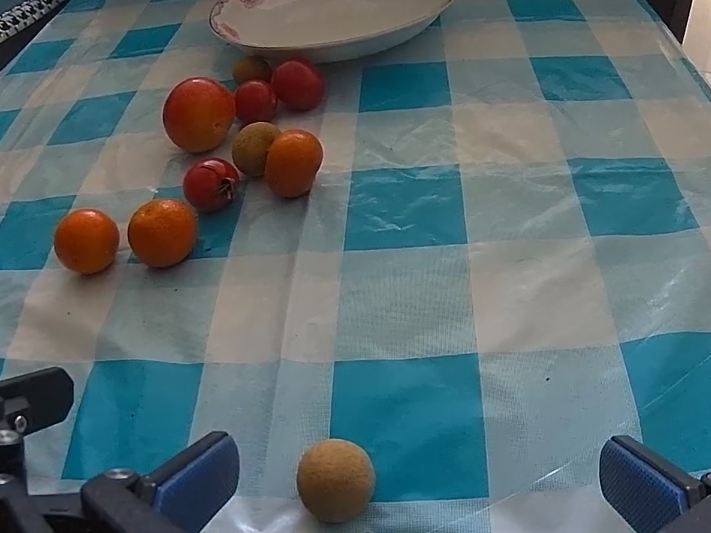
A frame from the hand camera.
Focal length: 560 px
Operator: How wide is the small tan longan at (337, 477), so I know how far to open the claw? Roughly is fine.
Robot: 1 in.
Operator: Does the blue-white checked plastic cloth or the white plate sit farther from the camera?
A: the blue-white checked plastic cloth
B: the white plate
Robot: B: the white plate
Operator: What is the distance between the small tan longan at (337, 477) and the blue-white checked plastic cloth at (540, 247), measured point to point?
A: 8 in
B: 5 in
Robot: B: 5 in
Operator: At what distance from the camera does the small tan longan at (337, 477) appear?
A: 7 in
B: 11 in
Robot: A: 7 in
